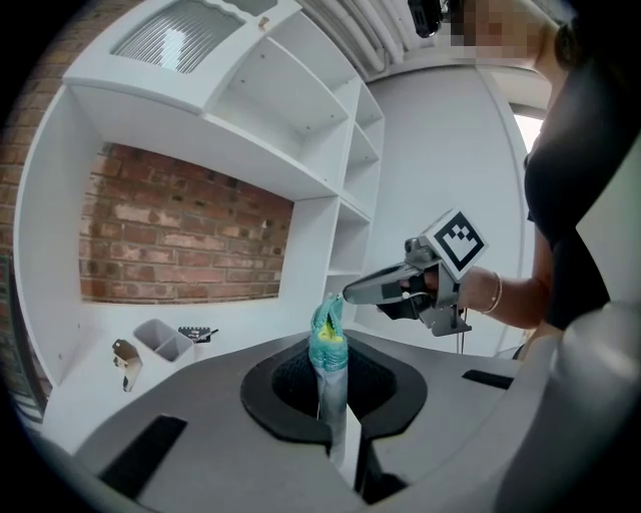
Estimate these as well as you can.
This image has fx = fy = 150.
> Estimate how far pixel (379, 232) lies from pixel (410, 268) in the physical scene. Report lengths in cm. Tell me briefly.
The segment joining pixel (410, 268) and pixel (379, 232) has a length of 54.0 centimetres.
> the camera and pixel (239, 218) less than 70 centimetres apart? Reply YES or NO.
YES.
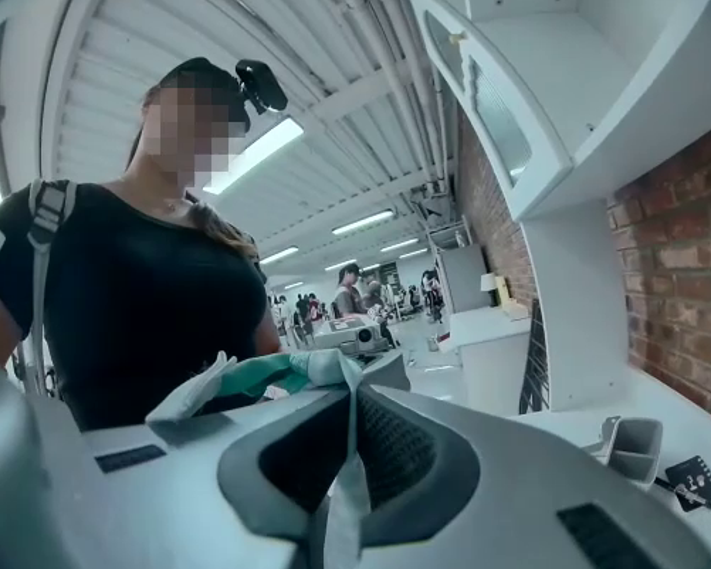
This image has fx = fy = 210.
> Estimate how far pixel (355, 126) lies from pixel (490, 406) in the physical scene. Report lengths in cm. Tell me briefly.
The segment joining pixel (490, 406) and pixel (355, 126) has a length of 277.2 centimetres.
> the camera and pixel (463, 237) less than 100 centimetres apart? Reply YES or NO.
NO.
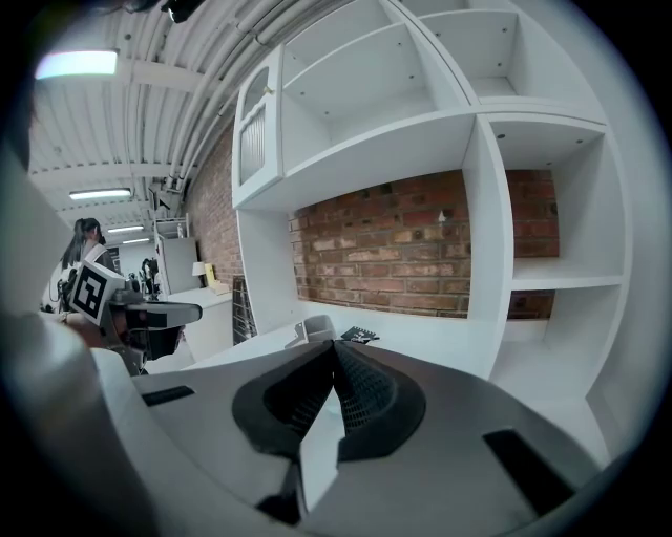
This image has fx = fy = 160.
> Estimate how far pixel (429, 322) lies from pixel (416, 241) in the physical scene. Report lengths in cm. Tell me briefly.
The segment joining pixel (416, 241) and pixel (429, 322) has a length of 26.4 centimetres.
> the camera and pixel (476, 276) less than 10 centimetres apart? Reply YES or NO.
NO.
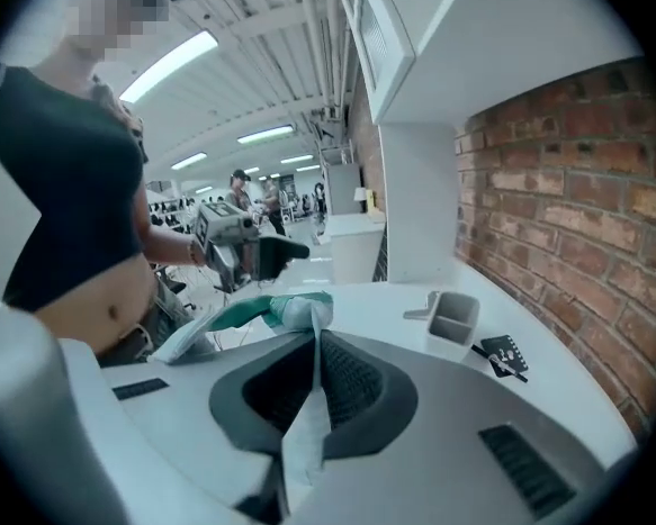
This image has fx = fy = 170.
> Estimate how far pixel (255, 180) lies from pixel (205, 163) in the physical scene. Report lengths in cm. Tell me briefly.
The segment joining pixel (205, 163) and pixel (255, 180) has a length of 146.7 centimetres.
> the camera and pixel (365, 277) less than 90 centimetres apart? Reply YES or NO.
NO.
